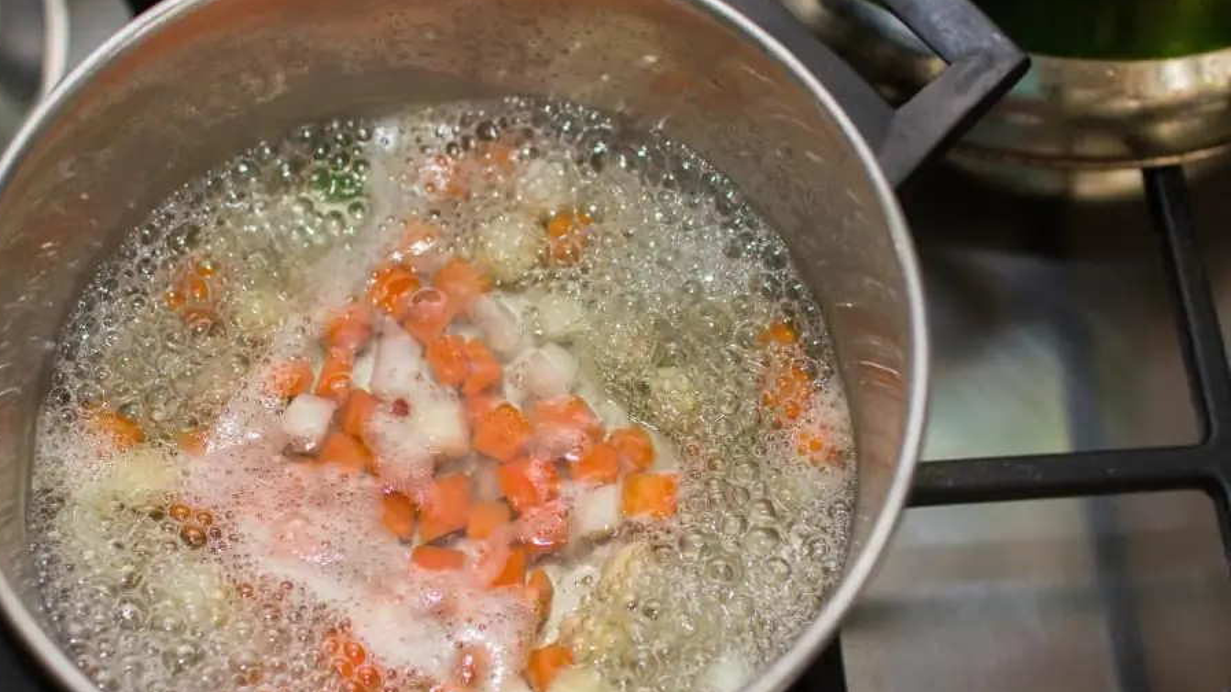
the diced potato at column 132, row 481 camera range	49 cm.
